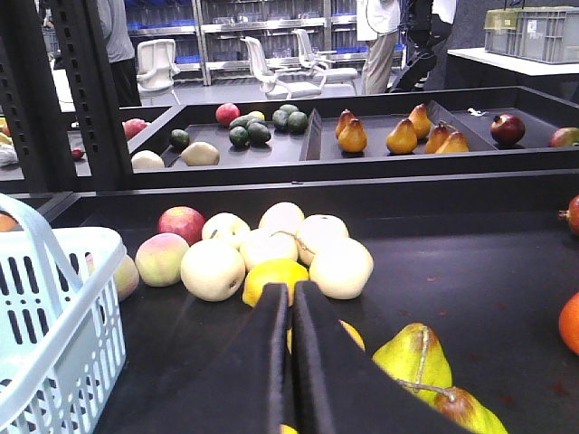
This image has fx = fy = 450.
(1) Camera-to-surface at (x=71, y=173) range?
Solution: Looks like 91.2 centimetres.
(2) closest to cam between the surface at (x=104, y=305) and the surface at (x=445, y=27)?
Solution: Should be the surface at (x=104, y=305).
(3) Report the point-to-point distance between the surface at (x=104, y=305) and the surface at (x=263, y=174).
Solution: Somewhere around 51.6 centimetres.
